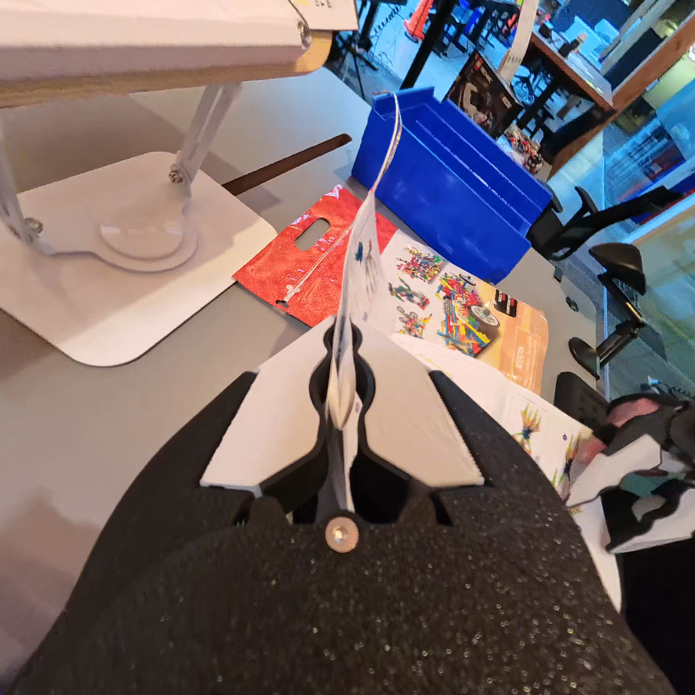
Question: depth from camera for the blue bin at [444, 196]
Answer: approximately 395mm

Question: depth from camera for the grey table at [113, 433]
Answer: approximately 203mm

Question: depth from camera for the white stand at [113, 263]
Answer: approximately 245mm

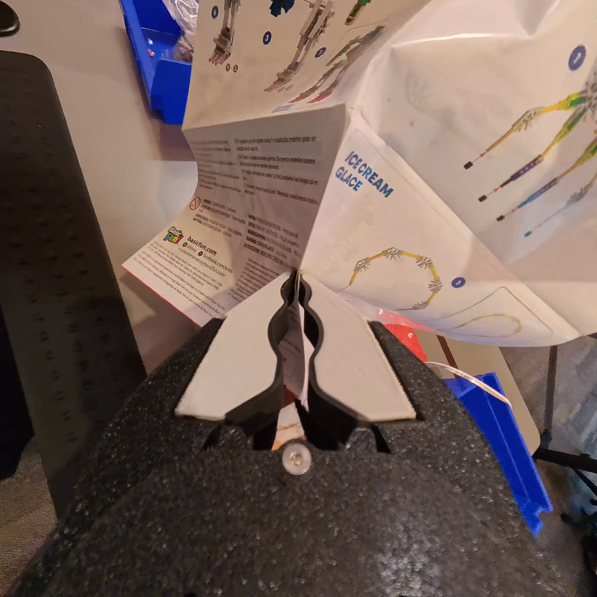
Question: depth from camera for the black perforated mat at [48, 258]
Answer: approximately 278mm

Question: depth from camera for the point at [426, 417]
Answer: approximately 64mm

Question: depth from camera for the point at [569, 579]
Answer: approximately 1735mm

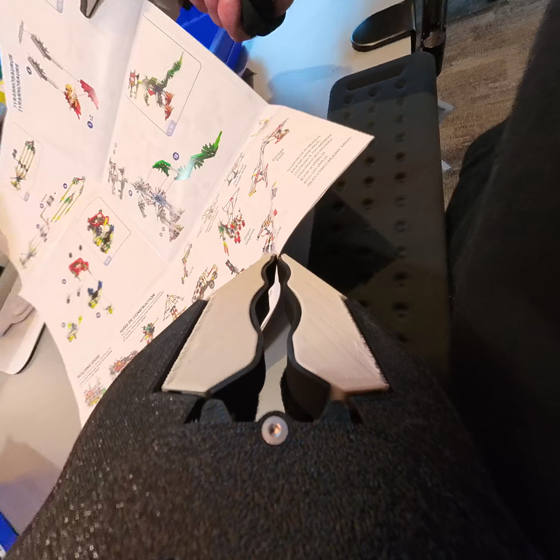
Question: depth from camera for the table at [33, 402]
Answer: approximately 307mm

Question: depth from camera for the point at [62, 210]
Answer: approximately 269mm

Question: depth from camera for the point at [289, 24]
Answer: approximately 374mm

